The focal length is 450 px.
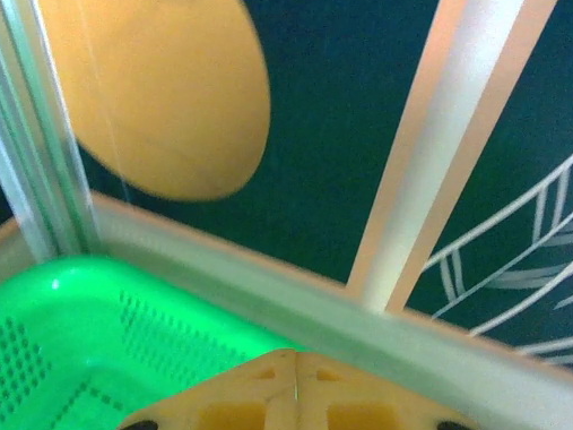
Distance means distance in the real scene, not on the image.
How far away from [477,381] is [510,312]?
78 mm

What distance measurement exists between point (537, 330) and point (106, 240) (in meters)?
0.334

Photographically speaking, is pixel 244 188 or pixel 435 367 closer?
pixel 244 188

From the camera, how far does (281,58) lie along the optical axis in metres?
0.222

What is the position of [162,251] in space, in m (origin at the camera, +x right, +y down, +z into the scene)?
(-0.103, 0.031, 0.372)

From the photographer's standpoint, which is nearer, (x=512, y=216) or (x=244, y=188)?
(x=512, y=216)

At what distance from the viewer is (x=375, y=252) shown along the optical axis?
0.284 m

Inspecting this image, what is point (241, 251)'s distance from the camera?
33.6 centimetres

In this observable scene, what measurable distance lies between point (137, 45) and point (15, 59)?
0.278ft

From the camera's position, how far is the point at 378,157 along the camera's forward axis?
0.239 meters

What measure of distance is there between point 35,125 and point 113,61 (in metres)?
0.083

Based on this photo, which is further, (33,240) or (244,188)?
(33,240)

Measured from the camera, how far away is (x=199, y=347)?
31.4 centimetres

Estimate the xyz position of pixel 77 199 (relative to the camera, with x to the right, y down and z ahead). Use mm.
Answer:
(-167, -12, 354)

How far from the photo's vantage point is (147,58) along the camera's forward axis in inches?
9.96

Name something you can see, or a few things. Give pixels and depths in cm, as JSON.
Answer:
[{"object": "green basket", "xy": [5, 379], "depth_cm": 31.1}]

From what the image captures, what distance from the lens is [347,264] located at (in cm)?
30.1

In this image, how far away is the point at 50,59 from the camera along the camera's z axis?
27.9cm
